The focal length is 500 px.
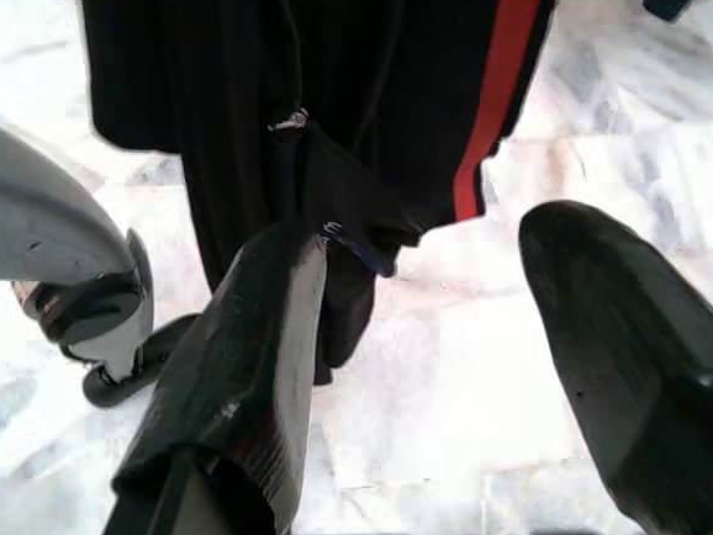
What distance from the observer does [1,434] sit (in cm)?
69.3

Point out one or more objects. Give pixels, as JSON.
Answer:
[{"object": "garment", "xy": [338, 89]}]

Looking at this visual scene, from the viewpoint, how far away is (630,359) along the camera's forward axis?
6.5 cm

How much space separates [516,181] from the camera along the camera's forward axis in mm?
986

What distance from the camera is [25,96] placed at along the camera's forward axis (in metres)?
0.878

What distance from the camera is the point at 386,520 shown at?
2.292ft

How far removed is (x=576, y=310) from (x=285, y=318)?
4.5 centimetres

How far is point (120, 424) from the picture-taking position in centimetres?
69.9

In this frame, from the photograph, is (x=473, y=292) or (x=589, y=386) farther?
(x=473, y=292)

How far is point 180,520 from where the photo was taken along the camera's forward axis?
0.054m

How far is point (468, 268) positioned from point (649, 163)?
0.483 metres

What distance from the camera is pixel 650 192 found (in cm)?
98.4

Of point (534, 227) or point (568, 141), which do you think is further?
point (568, 141)

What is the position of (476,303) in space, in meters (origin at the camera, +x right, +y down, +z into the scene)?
(0.208, 0.063, 0.861)

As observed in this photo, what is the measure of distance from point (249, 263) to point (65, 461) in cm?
76.7

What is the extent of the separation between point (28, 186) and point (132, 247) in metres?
0.147

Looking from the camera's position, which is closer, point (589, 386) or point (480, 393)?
point (589, 386)

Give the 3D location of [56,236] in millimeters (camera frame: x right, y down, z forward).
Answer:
(-190, -20, 314)
